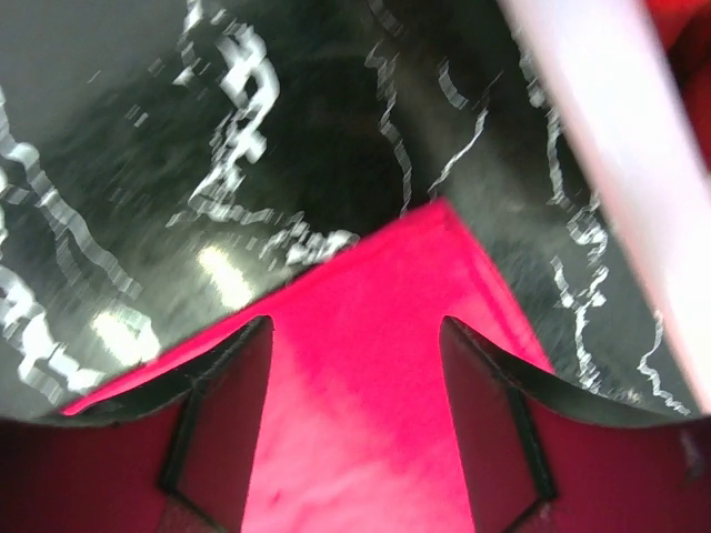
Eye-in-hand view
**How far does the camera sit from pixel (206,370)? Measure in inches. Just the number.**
3.8

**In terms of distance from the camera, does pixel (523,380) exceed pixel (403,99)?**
No

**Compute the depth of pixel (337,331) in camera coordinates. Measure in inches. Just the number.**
7.5

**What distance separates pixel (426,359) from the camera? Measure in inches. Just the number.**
7.8

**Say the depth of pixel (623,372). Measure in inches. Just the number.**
8.2

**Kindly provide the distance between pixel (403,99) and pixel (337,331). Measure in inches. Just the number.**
3.8

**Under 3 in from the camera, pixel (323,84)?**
No

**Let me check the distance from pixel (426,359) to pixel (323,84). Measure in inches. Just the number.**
4.8

